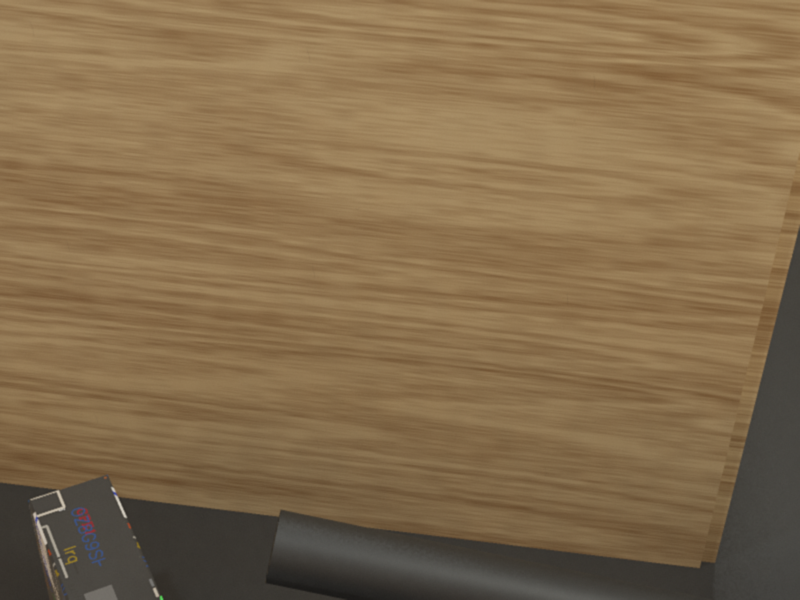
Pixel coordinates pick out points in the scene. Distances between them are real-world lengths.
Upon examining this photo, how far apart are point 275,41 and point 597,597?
0.189 m

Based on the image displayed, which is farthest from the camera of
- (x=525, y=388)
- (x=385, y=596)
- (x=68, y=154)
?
(x=525, y=388)

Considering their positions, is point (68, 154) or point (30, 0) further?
point (68, 154)

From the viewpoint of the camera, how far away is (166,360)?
547 mm

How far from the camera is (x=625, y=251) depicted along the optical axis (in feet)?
1.588

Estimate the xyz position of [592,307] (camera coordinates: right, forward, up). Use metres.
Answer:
(0.064, 0.501, -0.002)

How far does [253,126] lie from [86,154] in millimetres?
59

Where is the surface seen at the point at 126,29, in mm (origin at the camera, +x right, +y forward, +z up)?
(-82, 455, 81)

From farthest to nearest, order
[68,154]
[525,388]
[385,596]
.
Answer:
[525,388], [68,154], [385,596]

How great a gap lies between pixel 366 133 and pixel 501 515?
180mm

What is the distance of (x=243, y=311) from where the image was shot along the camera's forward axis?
0.525m

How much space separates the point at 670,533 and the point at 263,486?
0.514 ft

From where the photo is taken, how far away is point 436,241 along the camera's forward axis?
0.492 m

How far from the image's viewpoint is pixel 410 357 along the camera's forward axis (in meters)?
0.528

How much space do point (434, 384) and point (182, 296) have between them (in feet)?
0.308

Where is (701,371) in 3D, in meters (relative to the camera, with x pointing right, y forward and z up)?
(0.103, 0.513, -0.024)

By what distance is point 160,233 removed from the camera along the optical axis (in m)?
0.507

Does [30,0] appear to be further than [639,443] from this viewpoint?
No

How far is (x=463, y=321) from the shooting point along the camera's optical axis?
1.685 feet

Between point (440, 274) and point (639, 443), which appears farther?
point (639, 443)

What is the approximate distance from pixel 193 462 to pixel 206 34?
0.635 ft

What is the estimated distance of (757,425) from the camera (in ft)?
2.094

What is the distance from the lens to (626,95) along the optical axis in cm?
44.5
